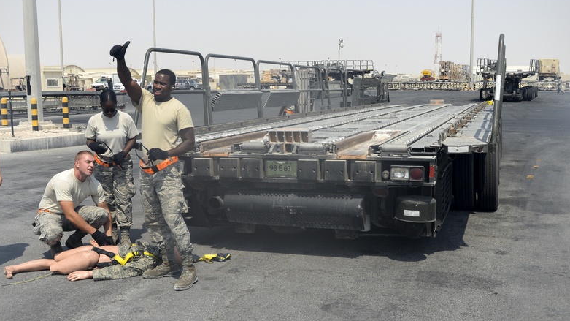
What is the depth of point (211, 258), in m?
5.91
